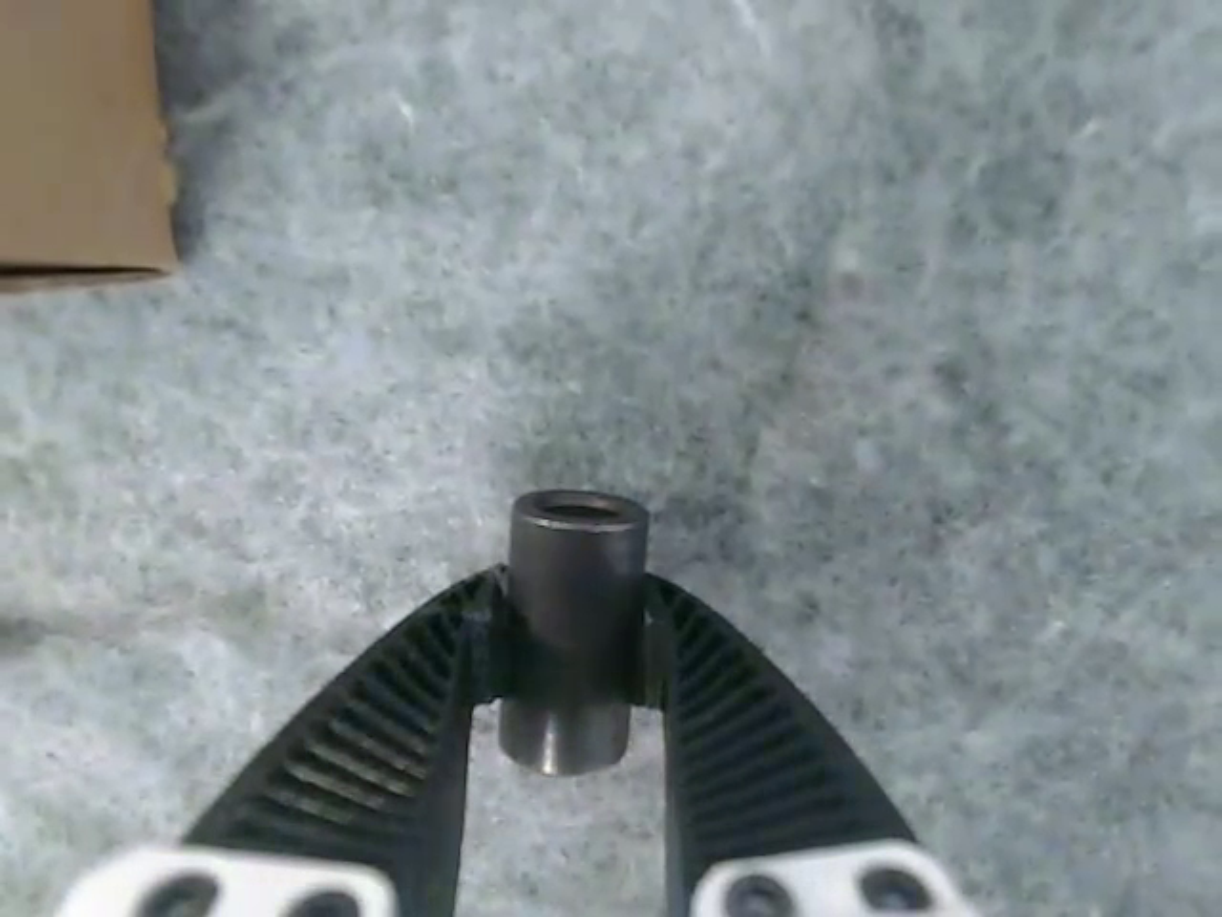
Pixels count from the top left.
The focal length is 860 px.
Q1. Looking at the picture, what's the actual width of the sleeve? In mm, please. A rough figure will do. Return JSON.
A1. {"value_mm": 18}

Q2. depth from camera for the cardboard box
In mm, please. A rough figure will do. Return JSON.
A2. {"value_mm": 107}

